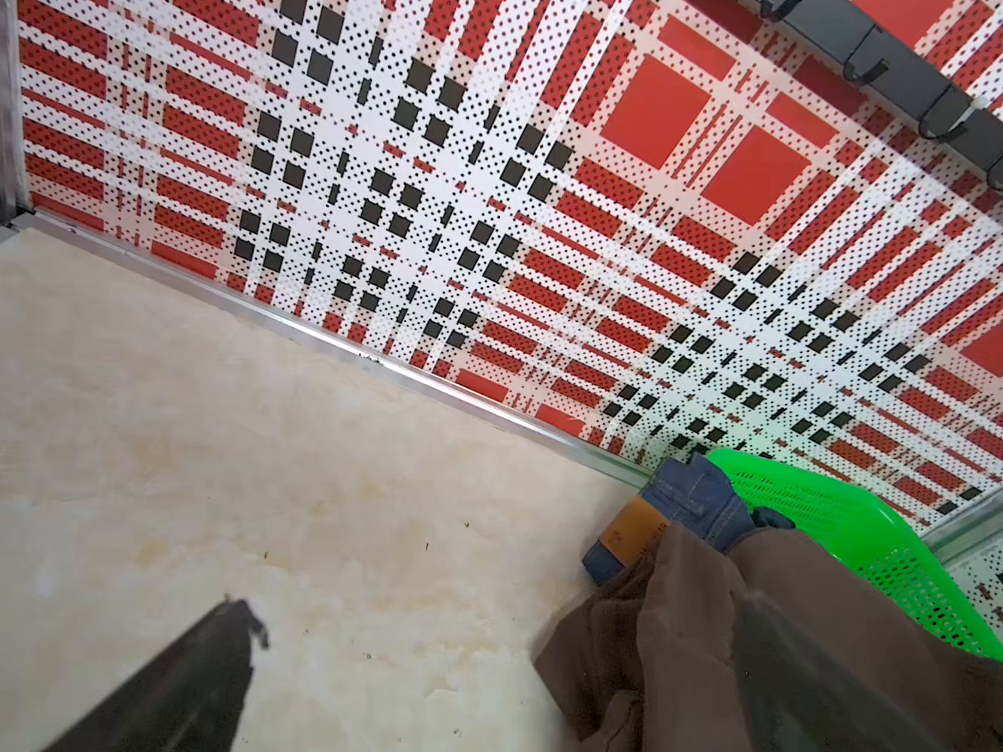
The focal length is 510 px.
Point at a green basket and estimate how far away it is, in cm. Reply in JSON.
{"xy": [835, 510], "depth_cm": 70.0}
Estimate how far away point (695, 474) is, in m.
0.532
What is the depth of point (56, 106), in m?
0.463
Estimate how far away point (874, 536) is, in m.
0.703
